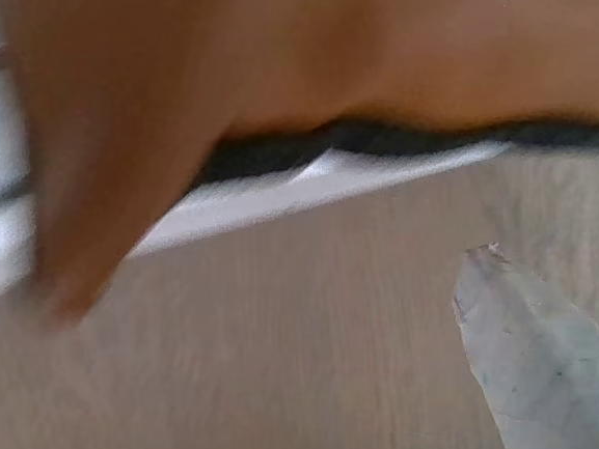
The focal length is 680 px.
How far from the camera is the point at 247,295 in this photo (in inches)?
14.49

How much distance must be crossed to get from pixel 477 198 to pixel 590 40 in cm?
27.4

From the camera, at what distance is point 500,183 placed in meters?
0.467

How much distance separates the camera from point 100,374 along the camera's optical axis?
1.060 ft

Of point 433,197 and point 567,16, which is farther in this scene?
point 433,197

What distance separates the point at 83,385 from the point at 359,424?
186 millimetres

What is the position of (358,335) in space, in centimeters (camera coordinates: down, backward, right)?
(6.7, -41.8, 3.4)

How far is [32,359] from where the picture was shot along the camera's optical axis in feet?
0.989

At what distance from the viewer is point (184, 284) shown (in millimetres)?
344

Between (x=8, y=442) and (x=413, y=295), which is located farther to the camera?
(x=413, y=295)

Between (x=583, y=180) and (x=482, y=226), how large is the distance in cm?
9.7

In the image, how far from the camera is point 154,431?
34.5 cm

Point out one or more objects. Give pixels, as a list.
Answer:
- cushion [330,5]

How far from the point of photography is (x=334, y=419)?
0.416 metres

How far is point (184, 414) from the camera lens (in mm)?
354

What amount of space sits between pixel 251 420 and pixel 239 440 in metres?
0.013

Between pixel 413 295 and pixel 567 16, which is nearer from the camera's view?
pixel 567 16

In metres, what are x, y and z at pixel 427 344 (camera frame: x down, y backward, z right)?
(0.077, -0.451, 0.079)
